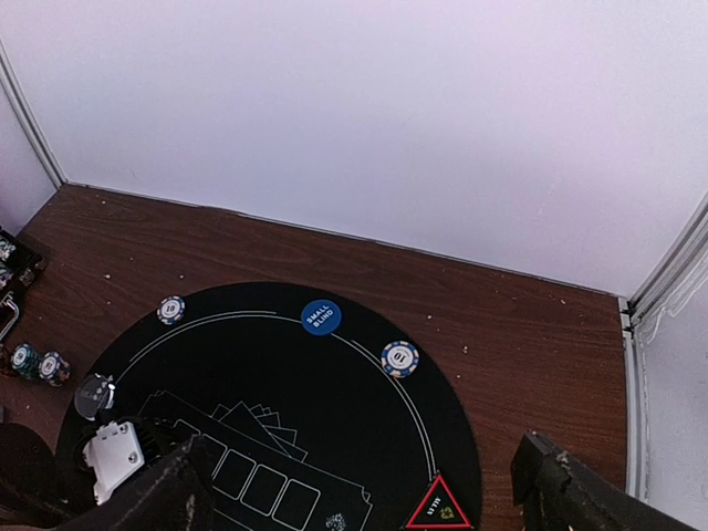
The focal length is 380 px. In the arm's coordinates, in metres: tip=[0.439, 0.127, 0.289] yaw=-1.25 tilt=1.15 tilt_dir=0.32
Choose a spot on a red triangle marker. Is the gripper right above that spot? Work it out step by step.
Red triangle marker: pixel (438, 511)
Going straight down, the gripper lands at: (369, 518)
Error right in the picture: about 0.063 m
Error up in the picture: about 0.002 m
Picture right, in the arm's axes = (cos(yaw), sin(yaw)) = (cos(-1.25), sin(-1.25)) = (0.315, -0.949)
Picture up, in the arm's axes = (-sin(yaw), cos(yaw)) = (0.949, 0.315)
Move = error right * picture right + error up * picture up = 0.063 * (0.315, -0.949) + 0.002 * (0.949, 0.315) = (0.022, -0.059) m
Goal = tip + move = (0.439, 0.127) + (0.022, -0.059) = (0.461, 0.068) m
Distance to move = sqrt(0.022^2 + (-0.059)^2) = 0.063 m
Lined up (within 0.02 m)? 0.063 >= 0.02, so no
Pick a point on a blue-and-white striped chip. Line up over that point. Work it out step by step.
Blue-and-white striped chip: pixel (399, 354)
Going straight down, the gripper lands at: (369, 518)
Error right in the picture: about 0.036 m
Error up in the picture: about 0.170 m
Picture right, in the arm's axes = (cos(yaw), sin(yaw)) = (cos(-1.25), sin(-1.25)) = (0.315, -0.949)
Picture up, in the arm's axes = (-sin(yaw), cos(yaw)) = (0.949, 0.315)
Move = error right * picture right + error up * picture up = 0.036 * (0.315, -0.949) + 0.170 * (0.949, 0.315) = (0.173, 0.019) m
Goal = tip + move = (0.439, 0.127) + (0.173, 0.019) = (0.612, 0.146) m
Distance to move = sqrt(0.173^2 + 0.019^2) = 0.174 m
Lined up before the move (within 0.02 m)? 0.174 >= 0.02, so no
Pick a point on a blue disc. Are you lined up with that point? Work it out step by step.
Blue disc: pixel (321, 318)
Going straight down, the gripper lands at: (369, 518)
Error right in the picture: about -0.052 m
Error up in the picture: about 0.226 m
Picture right, in the arm's axes = (cos(yaw), sin(yaw)) = (cos(-1.25), sin(-1.25)) = (0.315, -0.949)
Picture up, in the arm's axes = (-sin(yaw), cos(yaw)) = (0.949, 0.315)
Move = error right * picture right + error up * picture up = -0.052 * (0.315, -0.949) + 0.226 * (0.949, 0.315) = (0.198, 0.121) m
Goal = tip + move = (0.439, 0.127) + (0.198, 0.121) = (0.637, 0.248) m
Distance to move = sqrt(0.198^2 + 0.121^2) = 0.232 m
Lined up (within 0.02 m)? 0.232 >= 0.02, so no
